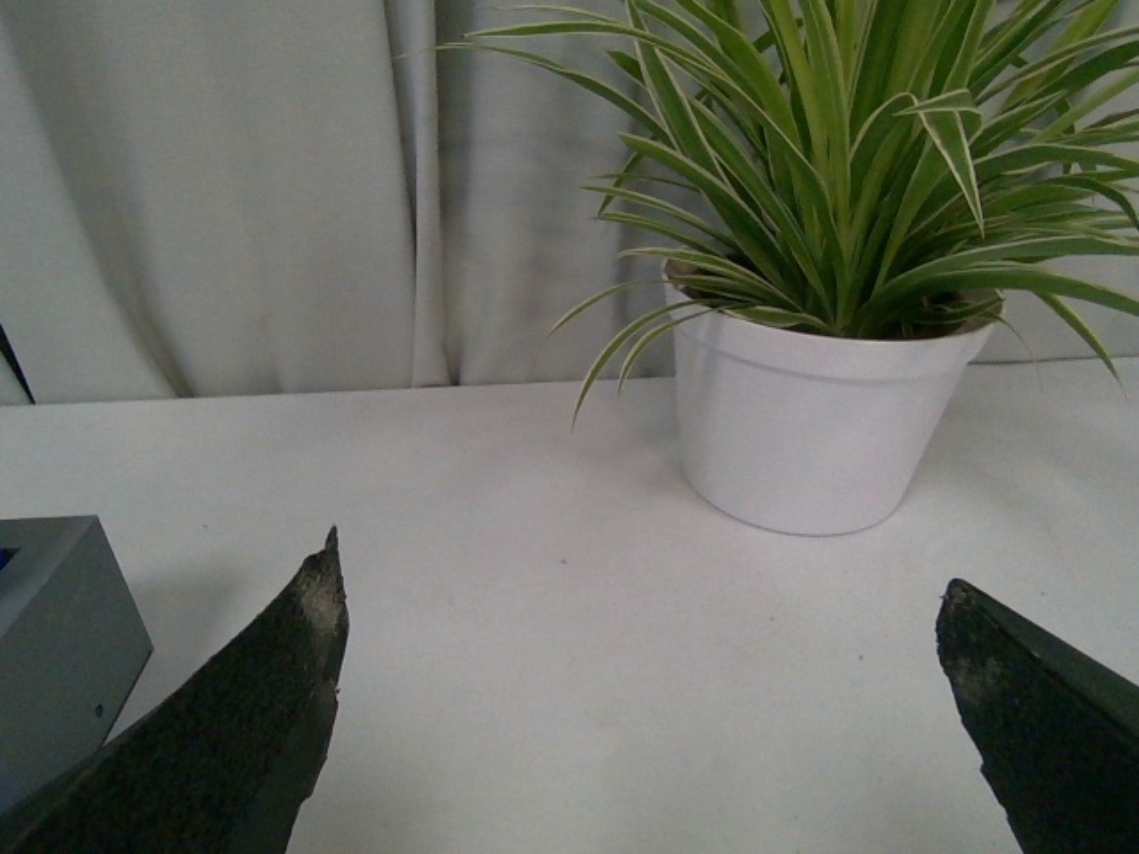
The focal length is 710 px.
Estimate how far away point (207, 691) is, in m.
0.072
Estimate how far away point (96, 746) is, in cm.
28.8
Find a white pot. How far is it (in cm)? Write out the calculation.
Location: (805, 427)
Opposite edges: (678, 420), (933, 430)
Size in pixels = √((933 - 678)² + (430 - 420)²) = 255 px
Physical size ≈ 14.0 cm
Depth = focal length × physical size / size in pixels = 710 × 14.0 / 255 = 39.0 cm
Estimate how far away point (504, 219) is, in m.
0.498
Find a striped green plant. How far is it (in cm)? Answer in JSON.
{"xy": [887, 161], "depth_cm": 30.9}
